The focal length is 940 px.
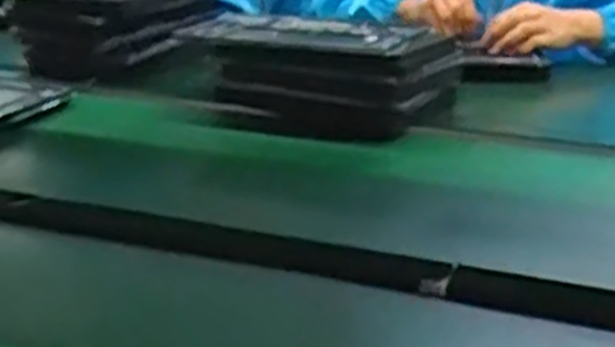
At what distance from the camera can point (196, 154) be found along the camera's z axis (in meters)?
1.051

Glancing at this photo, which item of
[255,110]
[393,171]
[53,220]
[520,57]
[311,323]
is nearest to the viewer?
[311,323]

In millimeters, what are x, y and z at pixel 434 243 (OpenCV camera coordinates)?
(121, 66, 897)

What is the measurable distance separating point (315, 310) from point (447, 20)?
680mm

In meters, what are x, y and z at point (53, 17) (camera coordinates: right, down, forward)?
(-0.327, -0.200, 1.230)

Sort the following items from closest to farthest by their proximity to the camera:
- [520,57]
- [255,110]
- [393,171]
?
[393,171] < [255,110] < [520,57]

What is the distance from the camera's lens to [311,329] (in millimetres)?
663

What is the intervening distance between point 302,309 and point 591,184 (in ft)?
1.166

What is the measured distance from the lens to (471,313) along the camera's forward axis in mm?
661

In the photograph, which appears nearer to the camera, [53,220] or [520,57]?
[53,220]

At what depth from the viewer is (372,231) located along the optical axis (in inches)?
36.50

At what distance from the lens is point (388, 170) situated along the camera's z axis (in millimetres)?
957

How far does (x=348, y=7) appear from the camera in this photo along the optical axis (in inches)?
54.04

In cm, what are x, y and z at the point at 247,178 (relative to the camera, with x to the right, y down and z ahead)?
(-6.4, 0.5, 101.5)

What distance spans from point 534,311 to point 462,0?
0.690 metres

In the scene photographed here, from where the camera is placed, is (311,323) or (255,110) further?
(255,110)

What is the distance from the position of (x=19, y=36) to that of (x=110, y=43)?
14.3 cm

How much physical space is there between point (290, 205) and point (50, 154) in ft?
0.917

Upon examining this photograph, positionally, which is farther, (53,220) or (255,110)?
(255,110)

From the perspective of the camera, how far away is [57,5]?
121.4 centimetres

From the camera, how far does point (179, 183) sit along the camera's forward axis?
1036mm

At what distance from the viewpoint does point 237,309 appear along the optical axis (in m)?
0.701
